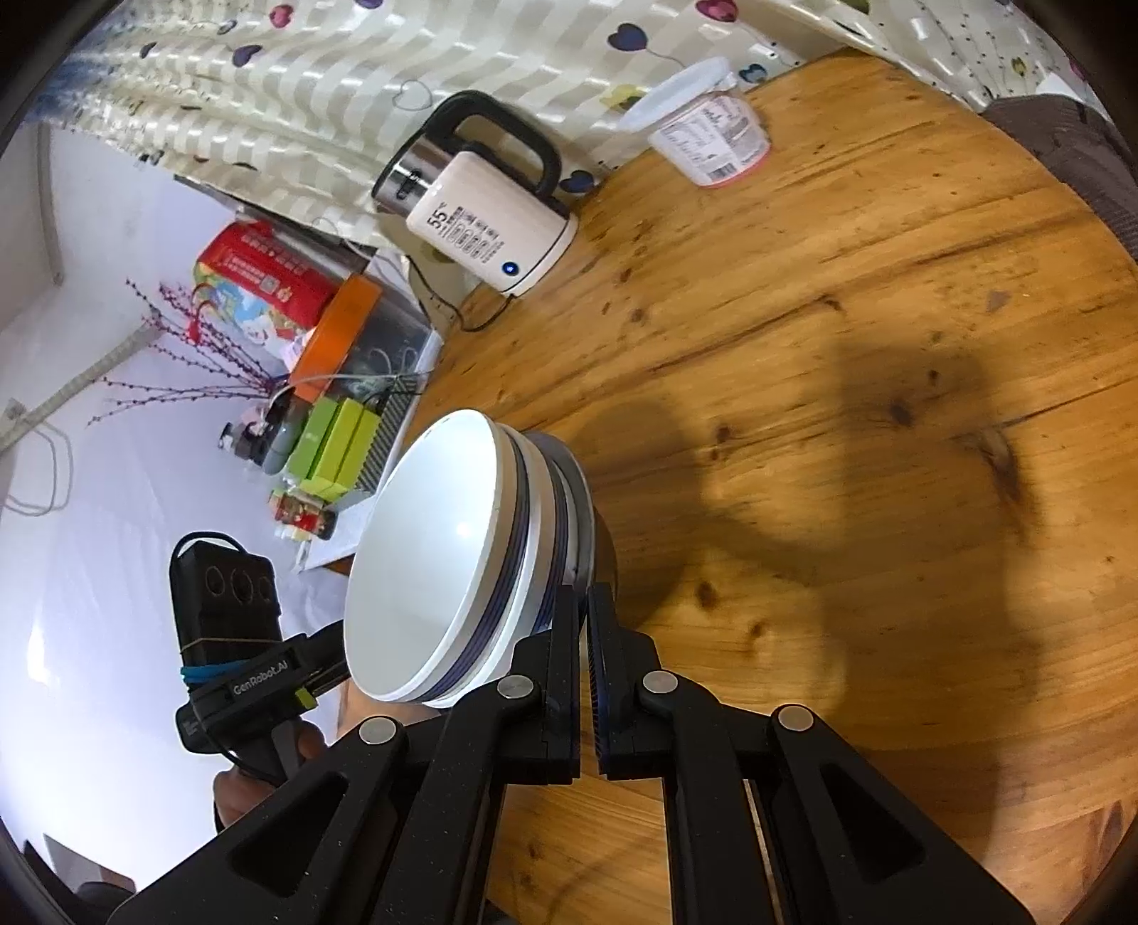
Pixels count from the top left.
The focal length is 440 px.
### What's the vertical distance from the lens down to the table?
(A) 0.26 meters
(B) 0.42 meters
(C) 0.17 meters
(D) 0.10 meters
(C) 0.17 meters

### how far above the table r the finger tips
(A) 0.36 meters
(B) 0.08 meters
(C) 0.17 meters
(B) 0.08 meters

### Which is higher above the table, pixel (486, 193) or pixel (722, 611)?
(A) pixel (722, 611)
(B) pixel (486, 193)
(B) pixel (486, 193)

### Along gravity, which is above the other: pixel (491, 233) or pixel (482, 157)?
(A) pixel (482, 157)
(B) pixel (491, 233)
(A) pixel (482, 157)

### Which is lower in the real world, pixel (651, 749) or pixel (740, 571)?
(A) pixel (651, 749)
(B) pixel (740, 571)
(B) pixel (740, 571)

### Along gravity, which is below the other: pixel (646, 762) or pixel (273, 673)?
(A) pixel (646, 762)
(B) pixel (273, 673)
(A) pixel (646, 762)

